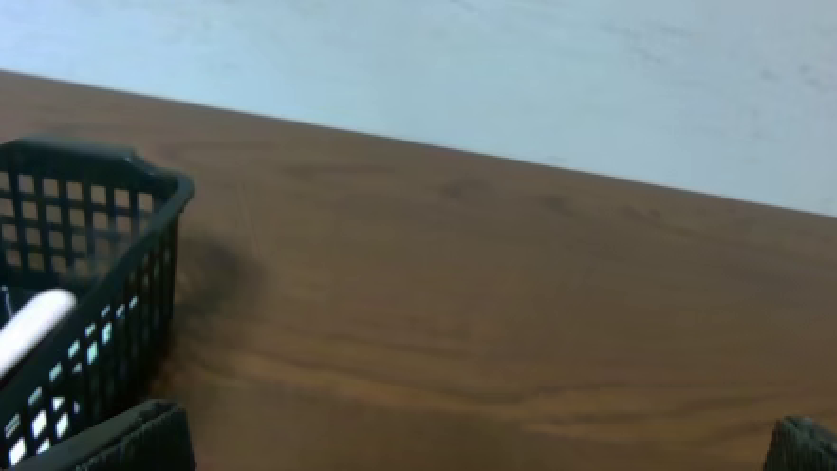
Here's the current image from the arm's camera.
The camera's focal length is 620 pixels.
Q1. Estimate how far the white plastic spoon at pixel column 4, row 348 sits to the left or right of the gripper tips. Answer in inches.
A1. 8.7in to the left

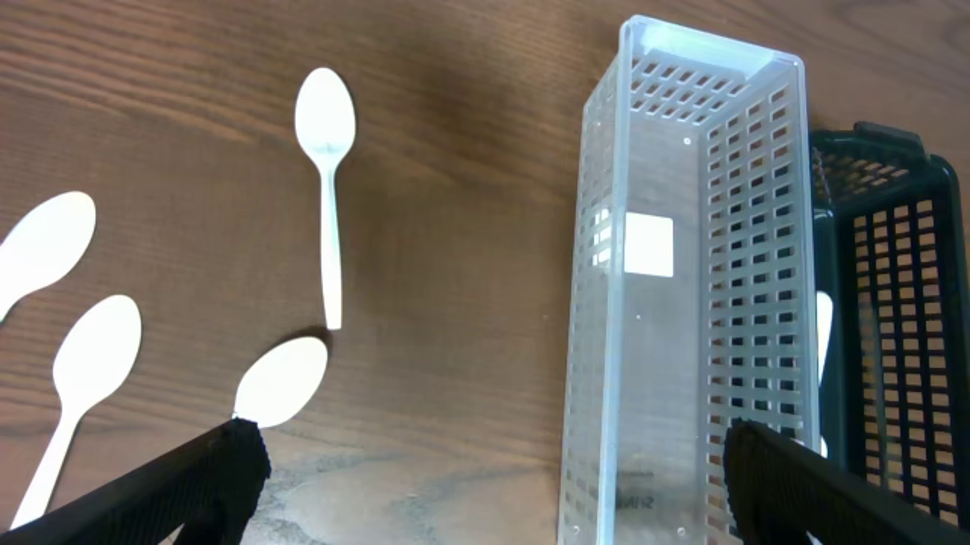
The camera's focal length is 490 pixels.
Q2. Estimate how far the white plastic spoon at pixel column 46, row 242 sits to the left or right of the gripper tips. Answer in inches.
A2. 10.0in to the left

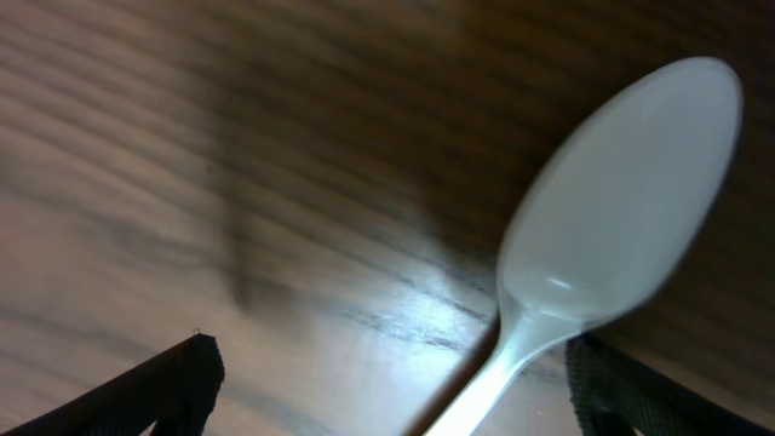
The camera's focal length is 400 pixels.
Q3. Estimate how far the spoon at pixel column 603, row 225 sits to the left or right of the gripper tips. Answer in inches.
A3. 1.9in to the right

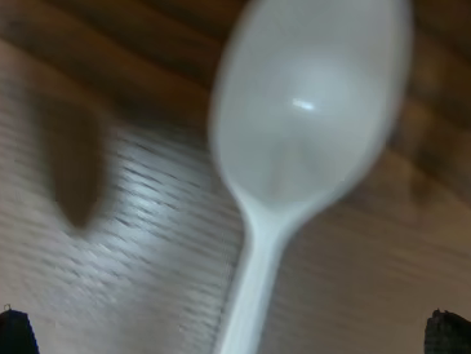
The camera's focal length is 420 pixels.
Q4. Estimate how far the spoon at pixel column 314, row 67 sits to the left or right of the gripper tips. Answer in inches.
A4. 0.9in to the right

